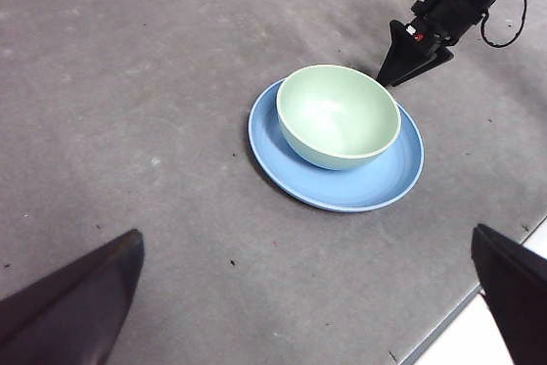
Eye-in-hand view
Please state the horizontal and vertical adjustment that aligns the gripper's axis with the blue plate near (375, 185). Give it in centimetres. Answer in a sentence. In the gripper's own frame, pointing the fingers straight at the blue plate near (375, 185) calls for a shift of 6.9 centimetres right and 15.0 centimetres down.
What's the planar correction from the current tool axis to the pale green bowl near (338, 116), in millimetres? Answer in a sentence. In the gripper's frame, pointing the fingers straight at the pale green bowl near (338, 116) calls for a shift of 33 millimetres right and 97 millimetres down.
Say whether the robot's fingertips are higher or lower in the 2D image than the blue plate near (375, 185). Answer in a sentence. In the 2D image, the robot's fingertips appear lower than the blue plate near (375, 185).
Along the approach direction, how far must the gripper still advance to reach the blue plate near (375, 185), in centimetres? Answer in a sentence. Measured along the approach axis, the fingertips are short of the blue plate near (375, 185) by 32.2 centimetres.
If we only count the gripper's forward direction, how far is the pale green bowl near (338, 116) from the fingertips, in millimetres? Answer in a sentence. Only counting the approach direction, the pale green bowl near (338, 116) is forward of the fingertip plane by 396 millimetres.
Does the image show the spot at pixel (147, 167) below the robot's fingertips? No.
